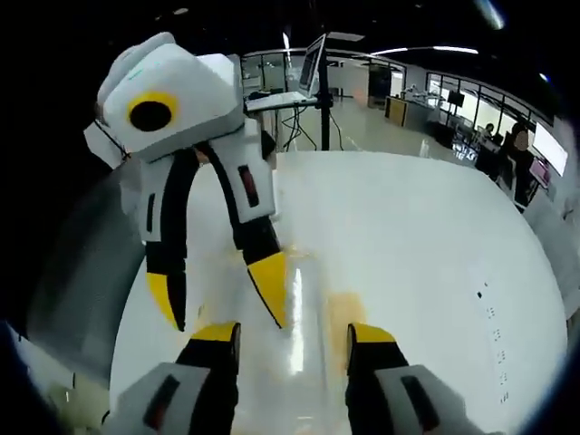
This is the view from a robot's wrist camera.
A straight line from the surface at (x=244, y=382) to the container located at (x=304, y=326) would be 3.8 inches long.
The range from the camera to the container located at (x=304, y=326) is 7.9 inches.
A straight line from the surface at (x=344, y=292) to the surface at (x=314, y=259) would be 2.5 inches long.
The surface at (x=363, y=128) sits 129.7 inches from the camera.
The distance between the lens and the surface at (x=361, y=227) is 12.0 inches.
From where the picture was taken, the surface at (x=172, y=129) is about 3.1 inches away.
